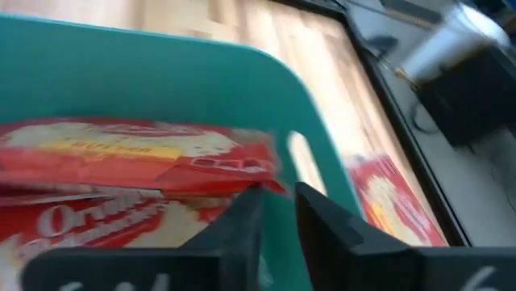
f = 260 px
Alignment to the teal basket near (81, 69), two components please: lateral and vertical. (Unit: cm)
Answer: Left: 12.2 centimeters / up: 4.4 centimeters.
Along the gripper's pointing direction, would the teal basket lie beyond a 5.4 centimeters advance? Return a boolean.
Answer: True
